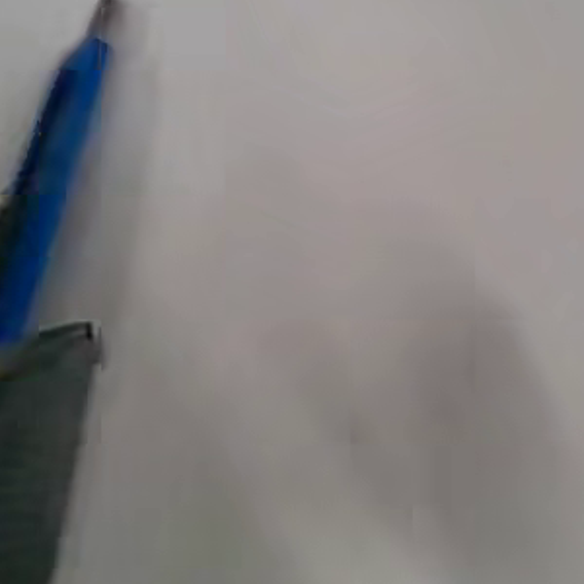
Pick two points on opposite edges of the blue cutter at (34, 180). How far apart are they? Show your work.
Physical size ~ 1.1 cm
Edges: (15, 174), (71, 192)
Apparent size = sqrt((71 - 15)**2 + (192 - 174)**2) = 59 px
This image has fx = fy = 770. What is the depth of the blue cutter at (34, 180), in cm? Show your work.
Depth = focal length * physical size / apparent size = 770 * 1.1 / 59 = 14.4 cm
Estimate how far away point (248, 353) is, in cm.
13.3
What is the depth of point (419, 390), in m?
0.13
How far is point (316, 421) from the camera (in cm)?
12.8
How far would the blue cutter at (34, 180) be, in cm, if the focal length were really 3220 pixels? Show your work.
Depth = focal length * physical size / apparent size = 3220 * 1.1 / 59 = 60.0 cm
